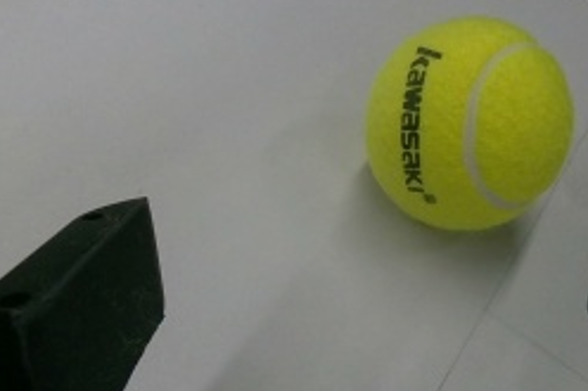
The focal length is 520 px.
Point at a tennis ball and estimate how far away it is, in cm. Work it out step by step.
Location: (470, 110)
Edge pixels: (366, 123), (572, 123)
Size in the image = 572 - 366 = 206 px
Physical size ≈ 6.1 cm
Distance from the camera = focal length × physical size / size in the image = 520 × 6.1 / 206 = 15.4 cm
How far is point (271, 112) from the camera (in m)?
0.204
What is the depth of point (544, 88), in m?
0.144
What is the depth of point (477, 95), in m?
0.142
